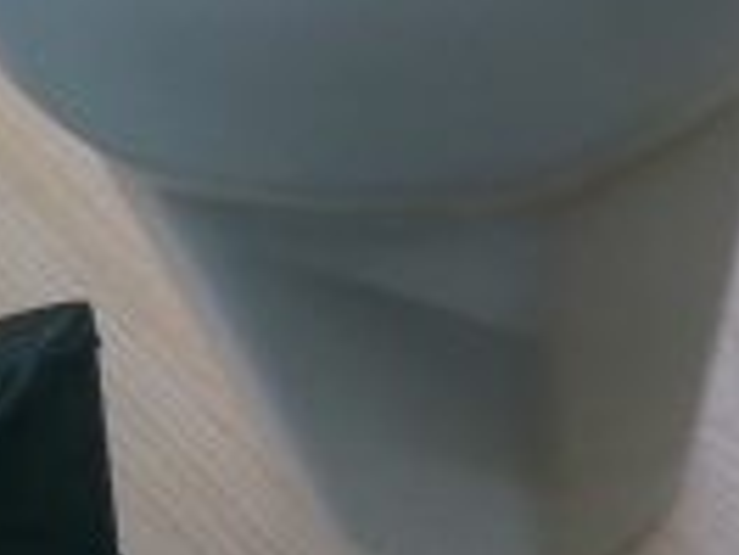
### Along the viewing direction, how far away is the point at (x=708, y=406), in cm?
~20.8 cm.

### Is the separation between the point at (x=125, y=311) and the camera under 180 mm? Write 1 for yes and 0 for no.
0

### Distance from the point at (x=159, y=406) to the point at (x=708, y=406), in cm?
~9.8 cm.

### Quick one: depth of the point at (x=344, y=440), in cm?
~16.6 cm.

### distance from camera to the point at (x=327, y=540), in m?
~0.204 m.

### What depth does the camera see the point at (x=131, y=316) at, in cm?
~23.9 cm.

